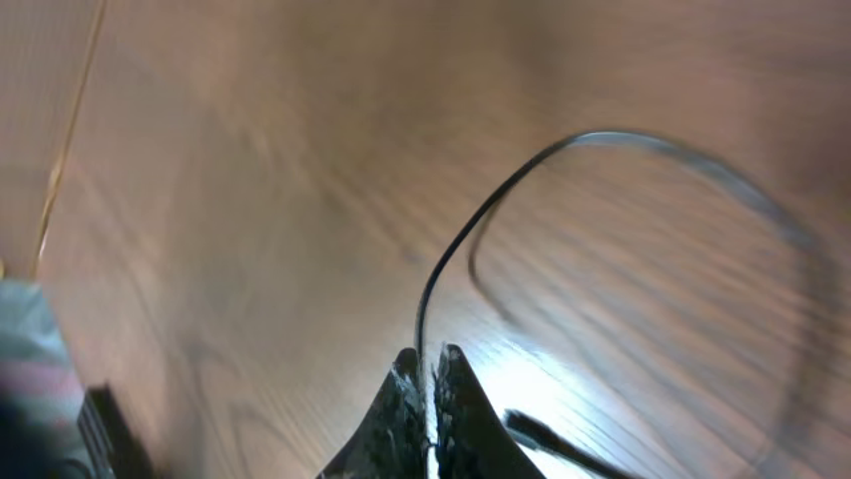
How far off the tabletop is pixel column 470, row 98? Roughly 0 cm
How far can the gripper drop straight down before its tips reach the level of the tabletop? Roughly 15 cm
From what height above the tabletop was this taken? Roughly 23 cm
